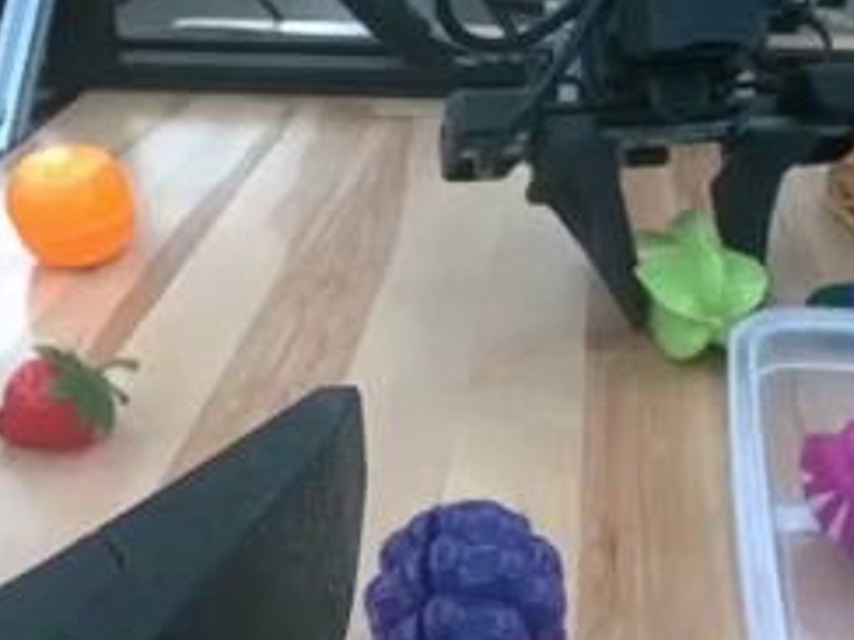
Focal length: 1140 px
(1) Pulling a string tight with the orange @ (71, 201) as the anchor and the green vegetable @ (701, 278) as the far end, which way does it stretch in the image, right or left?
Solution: right
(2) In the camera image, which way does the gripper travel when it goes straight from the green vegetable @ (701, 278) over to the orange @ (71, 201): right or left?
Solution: left
